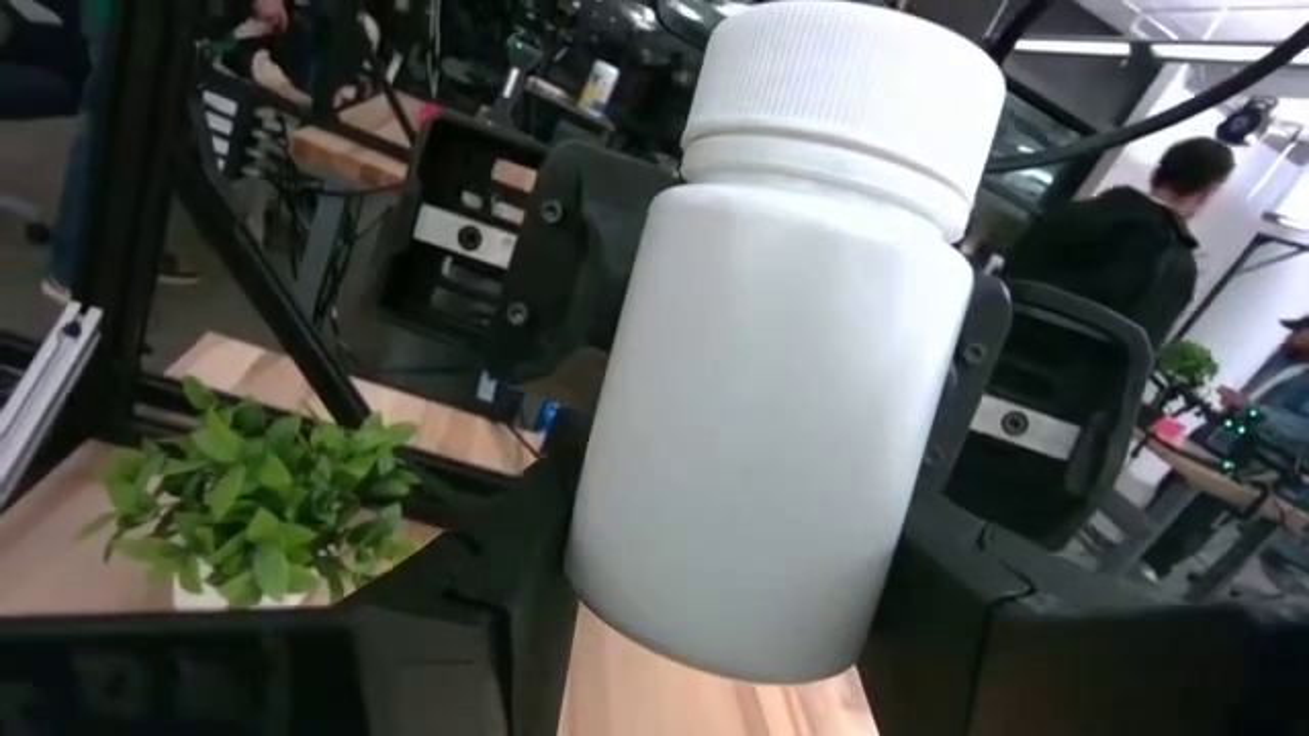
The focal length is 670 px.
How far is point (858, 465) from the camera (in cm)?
7.2
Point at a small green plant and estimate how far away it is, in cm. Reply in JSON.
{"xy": [1189, 366], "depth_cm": 277.7}
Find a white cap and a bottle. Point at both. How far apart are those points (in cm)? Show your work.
White cap: pixel (851, 74), depth ≈ 7.1 cm
Bottle: pixel (802, 287), depth ≈ 6.9 cm
Offset across the image ≈ 2.4 cm
Depth offset = 7.1 - 6.9 = 0.2 cm
Straight-line distance = √(offset across the image² + depth offset²) = √(2.4² + 0.2²) = 2.4 cm
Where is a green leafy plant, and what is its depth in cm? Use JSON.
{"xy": [256, 501], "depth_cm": 33.0}
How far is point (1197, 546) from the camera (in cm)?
269.8
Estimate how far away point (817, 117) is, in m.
0.071
